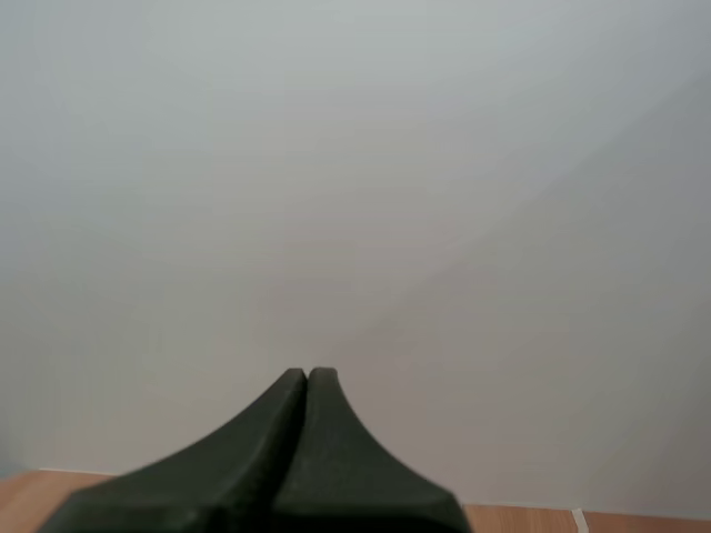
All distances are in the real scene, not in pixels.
distance from the spot at pixel (94, 311) to the spot at pixel (136, 398)?
about 135 mm
which one closer to camera, the spot at pixel (472, 157) or the spot at pixel (524, 460)?
the spot at pixel (472, 157)
In this picture, how far from the camera is the spot at pixel (136, 398)?
about 602 mm
Can you measure the spot at pixel (524, 460) to the spot at pixel (318, 41)?
about 534 mm
Length of the straight line joining the spot at pixel (183, 353) and the spot at pixel (61, 33)?
about 392 mm
ok so the spot at pixel (183, 353) and the spot at pixel (61, 33), which one is further away from the camera in this shot
the spot at pixel (183, 353)
Tell me the distance from the viewpoint to the spot at pixel (94, 311).
about 568 mm
